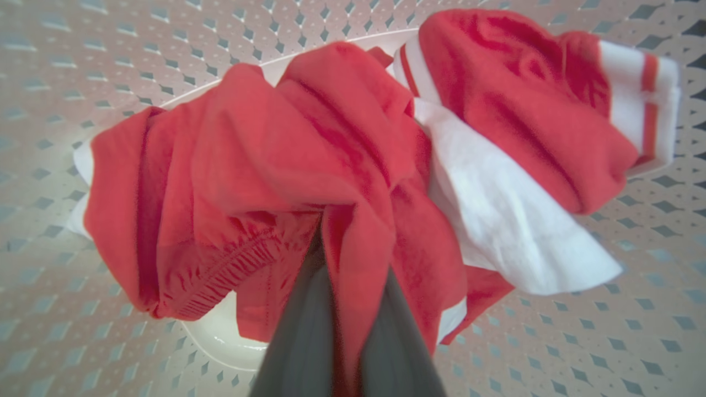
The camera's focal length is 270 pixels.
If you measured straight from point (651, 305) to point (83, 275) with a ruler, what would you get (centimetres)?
26.2 centimetres

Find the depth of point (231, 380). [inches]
6.3 inches

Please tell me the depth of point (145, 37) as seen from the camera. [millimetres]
92 millimetres

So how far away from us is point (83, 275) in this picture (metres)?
0.113 metres

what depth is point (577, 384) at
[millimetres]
121 millimetres

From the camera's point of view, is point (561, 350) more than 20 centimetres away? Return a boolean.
false

